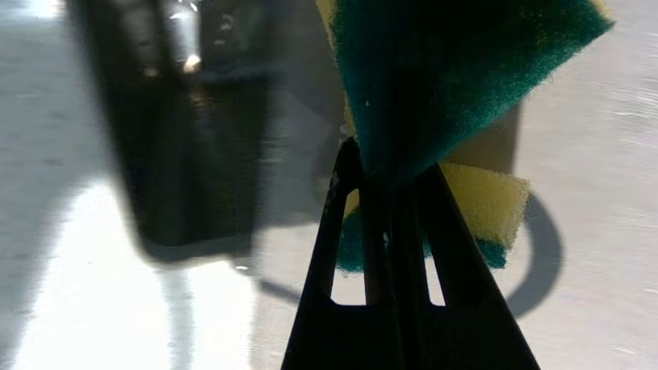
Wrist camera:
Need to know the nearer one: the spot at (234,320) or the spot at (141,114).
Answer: spot at (141,114)
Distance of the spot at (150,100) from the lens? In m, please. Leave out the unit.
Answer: 0.195
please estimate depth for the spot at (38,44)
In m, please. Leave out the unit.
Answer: 0.178
